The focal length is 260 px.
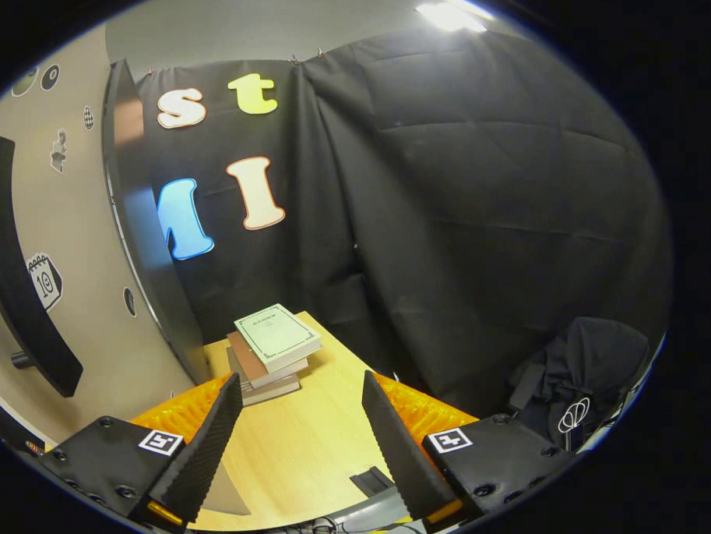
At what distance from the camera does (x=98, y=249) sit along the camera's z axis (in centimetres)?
16.3

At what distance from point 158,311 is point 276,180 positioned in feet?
2.423

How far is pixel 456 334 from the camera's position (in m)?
0.793

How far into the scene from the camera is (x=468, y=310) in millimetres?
756

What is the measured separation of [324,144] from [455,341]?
947 mm

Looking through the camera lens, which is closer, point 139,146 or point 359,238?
point 139,146

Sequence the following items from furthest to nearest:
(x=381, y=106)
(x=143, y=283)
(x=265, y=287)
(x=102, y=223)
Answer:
1. (x=265, y=287)
2. (x=381, y=106)
3. (x=143, y=283)
4. (x=102, y=223)

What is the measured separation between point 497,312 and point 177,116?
4.359 feet

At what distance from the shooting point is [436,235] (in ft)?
2.451

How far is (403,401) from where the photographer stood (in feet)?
0.360

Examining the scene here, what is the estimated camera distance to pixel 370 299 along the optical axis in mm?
967

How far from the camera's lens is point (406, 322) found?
86.1 centimetres

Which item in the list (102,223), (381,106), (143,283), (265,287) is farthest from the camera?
(265,287)

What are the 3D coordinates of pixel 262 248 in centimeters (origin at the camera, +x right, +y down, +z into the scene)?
(-33.9, -8.1, 87.1)

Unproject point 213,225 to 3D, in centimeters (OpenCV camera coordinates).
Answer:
(-47.0, -16.6, 73.1)

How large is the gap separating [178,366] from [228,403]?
0.312 meters

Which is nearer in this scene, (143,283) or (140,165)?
(143,283)

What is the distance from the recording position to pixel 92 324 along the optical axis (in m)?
0.118

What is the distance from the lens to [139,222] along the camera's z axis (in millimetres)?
292

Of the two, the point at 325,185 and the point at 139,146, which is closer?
the point at 139,146

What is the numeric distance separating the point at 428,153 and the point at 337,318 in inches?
31.60

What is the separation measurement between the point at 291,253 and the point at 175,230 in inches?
18.09

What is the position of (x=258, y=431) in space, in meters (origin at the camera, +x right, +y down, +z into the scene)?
(-0.197, 0.428, 0.418)
